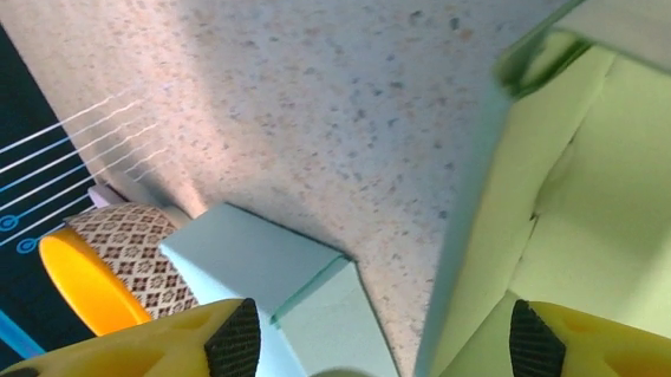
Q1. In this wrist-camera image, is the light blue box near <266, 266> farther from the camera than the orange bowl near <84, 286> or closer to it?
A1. Closer

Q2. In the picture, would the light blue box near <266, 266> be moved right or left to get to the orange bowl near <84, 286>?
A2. Left

